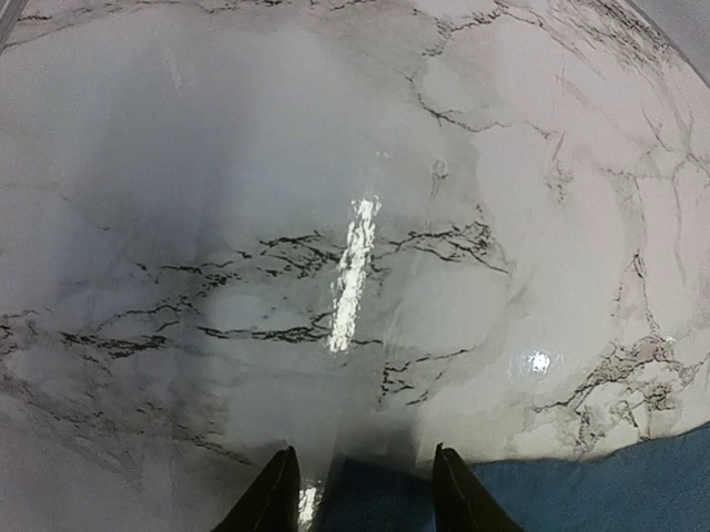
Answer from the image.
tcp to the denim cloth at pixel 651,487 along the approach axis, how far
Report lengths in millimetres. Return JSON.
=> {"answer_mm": 20}
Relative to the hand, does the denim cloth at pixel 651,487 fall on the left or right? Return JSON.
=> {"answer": "right"}
